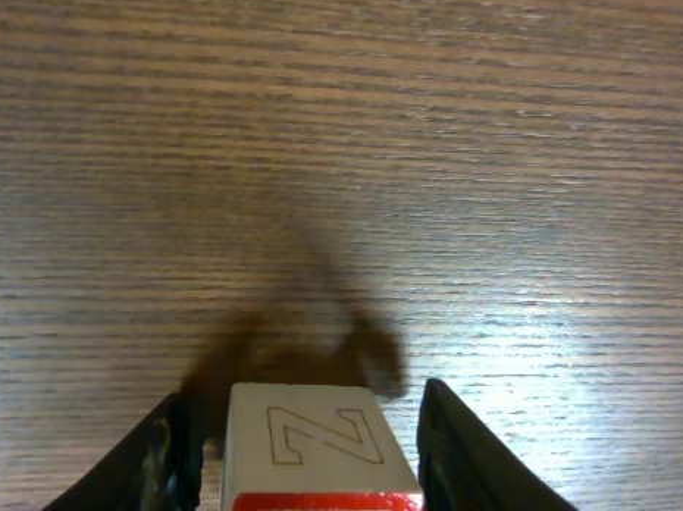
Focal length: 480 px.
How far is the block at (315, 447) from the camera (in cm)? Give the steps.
Physical span ≈ 2.9 cm
Edges: (226, 447), (398, 447)
Span in pixels = 398 − 226 = 172 px
Depth = focal length × physical span ÷ span in pixels = 480 × 2.9 ÷ 172 = 8.1 cm
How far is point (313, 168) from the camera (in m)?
0.09
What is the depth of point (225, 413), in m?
0.10
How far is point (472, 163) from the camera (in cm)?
9.2
